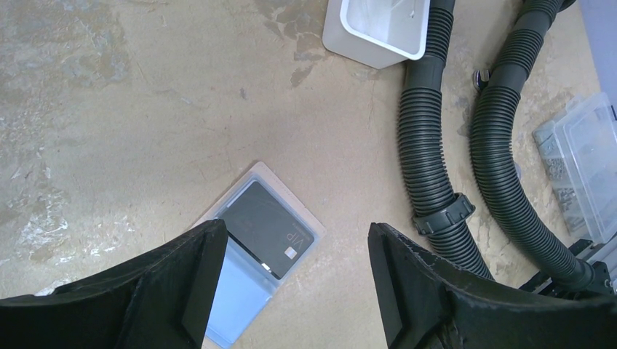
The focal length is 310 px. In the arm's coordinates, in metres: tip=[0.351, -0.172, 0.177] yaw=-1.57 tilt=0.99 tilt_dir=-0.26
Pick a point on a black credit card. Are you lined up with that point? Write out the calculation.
Black credit card: pixel (266, 230)
Where the gripper would land, going straight down: (241, 217)
Error right in the picture ≈ 0.025 m
Error up in the picture ≈ -0.013 m
Picture right, in the arm's axes = (cos(yaw), sin(yaw)) = (cos(-1.57), sin(-1.57)) = (0.001, -1.000)
Picture up, in the arm's axes = (-sin(yaw), cos(yaw)) = (1.000, 0.001)
Move = error right * picture right + error up * picture up = 0.025 * (0.001, -1.000) + (-0.013) * (1.000, 0.001) = (-0.013, -0.025) m
Goal = tip + move = (0.351, -0.172) + (-0.013, -0.025) = (0.338, -0.197) m
Distance to move = sqrt((-0.013)^2 + (-0.025)^2) = 0.028 m
Lined up (within 0.02 m)? 0.028 >= 0.02, so no
